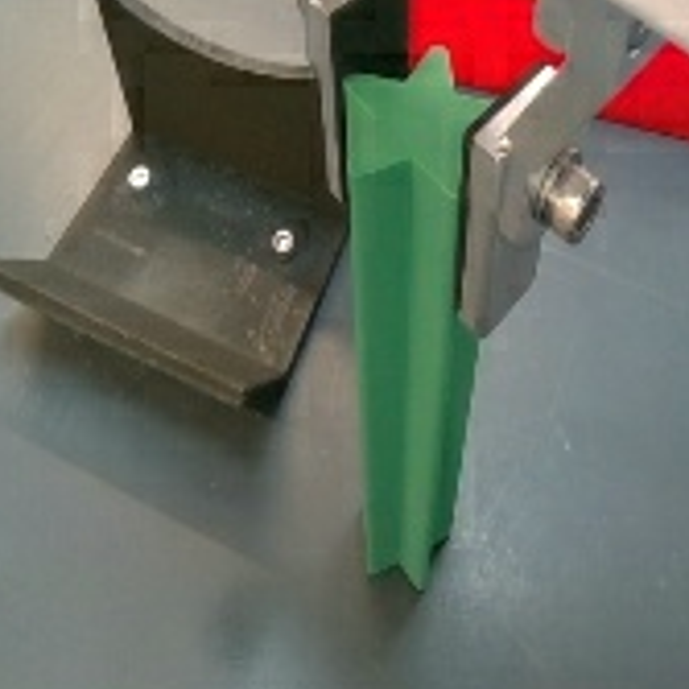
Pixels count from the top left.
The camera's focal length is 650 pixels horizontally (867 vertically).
Does pixel (315, 579) appear deeper in the image than pixel (352, 352)? Return a boolean.
Answer: false
What distance separates pixel (678, 270) from the camera? Use cm.
Answer: 29.9
Tell me how far it is between pixel (113, 319) and pixel (427, 682). Use cm.
Answer: 15.4
